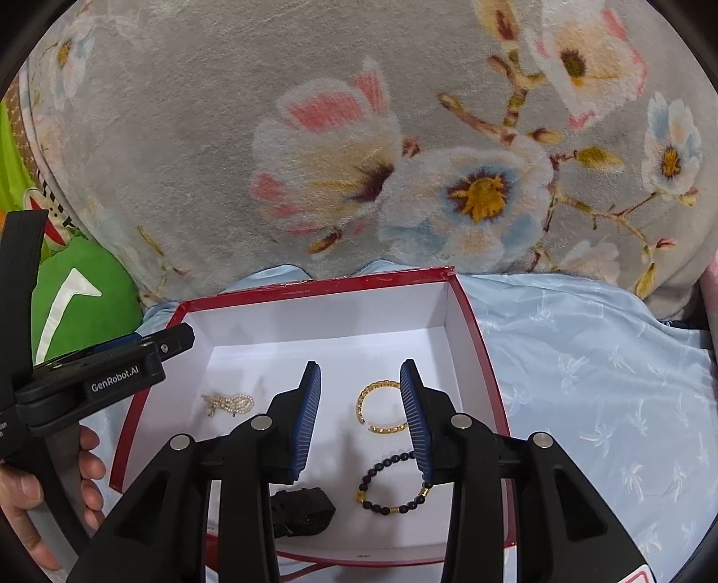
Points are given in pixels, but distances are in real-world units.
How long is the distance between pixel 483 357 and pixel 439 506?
13.6 cm

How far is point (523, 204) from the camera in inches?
10.62

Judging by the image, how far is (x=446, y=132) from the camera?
0.738 ft

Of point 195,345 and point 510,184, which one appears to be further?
point 195,345

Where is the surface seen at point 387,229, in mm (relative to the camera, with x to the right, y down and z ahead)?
(32, -87, 331)

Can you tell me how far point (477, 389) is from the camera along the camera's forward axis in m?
0.208

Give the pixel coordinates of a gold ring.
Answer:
[379,405]

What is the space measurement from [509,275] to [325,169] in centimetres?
28.1

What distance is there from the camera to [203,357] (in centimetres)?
33.0

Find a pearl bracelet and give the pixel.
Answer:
(229, 404)

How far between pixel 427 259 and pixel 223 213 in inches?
10.75

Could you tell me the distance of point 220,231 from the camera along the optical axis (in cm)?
33.9

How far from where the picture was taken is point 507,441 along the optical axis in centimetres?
6.9

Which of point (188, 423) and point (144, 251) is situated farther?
point (144, 251)

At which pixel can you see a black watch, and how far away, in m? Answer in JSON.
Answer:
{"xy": [302, 511], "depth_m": 0.157}

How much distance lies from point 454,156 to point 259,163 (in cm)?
20.4

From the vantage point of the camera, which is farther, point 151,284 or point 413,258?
point 151,284

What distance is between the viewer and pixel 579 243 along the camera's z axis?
0.960ft

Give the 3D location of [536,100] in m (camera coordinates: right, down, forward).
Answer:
(0.167, -0.191, 0.172)

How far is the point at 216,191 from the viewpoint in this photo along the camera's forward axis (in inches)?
11.33

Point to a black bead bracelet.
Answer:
(390, 486)
